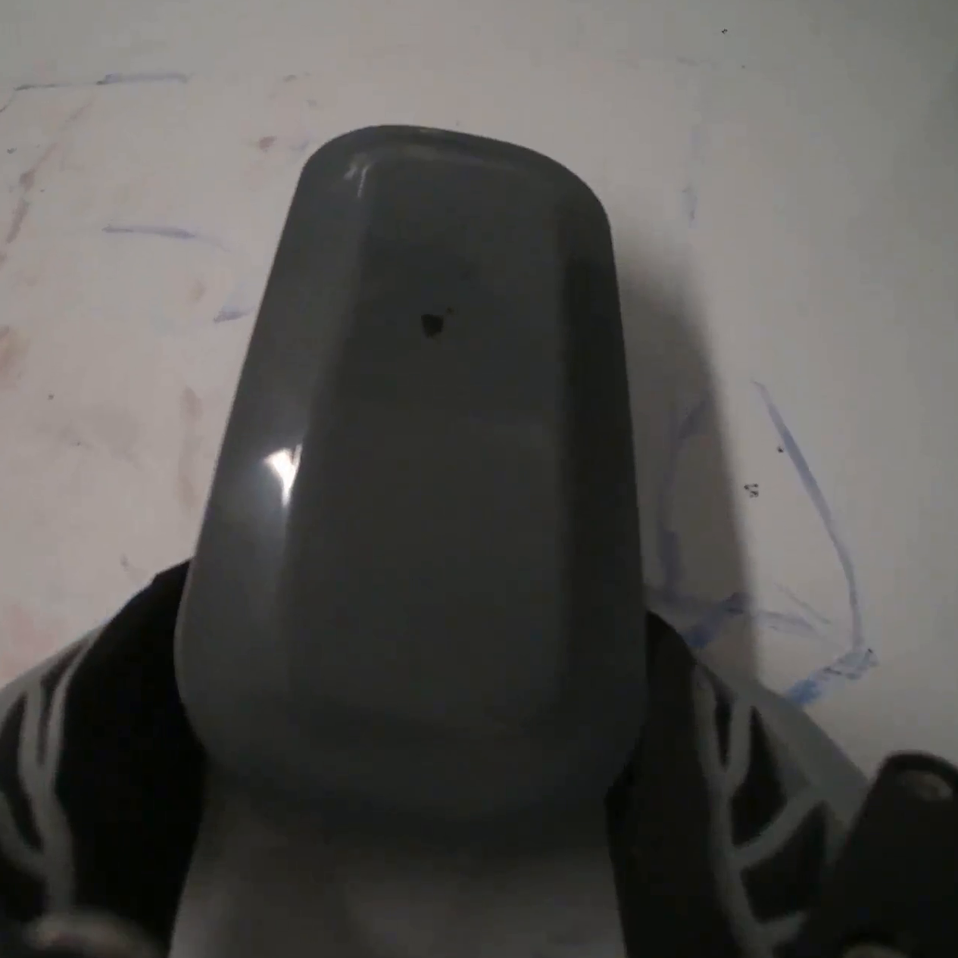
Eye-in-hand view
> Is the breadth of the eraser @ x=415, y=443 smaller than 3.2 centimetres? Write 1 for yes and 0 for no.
0
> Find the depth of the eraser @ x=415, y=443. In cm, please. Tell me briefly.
That's 9.9 centimetres.
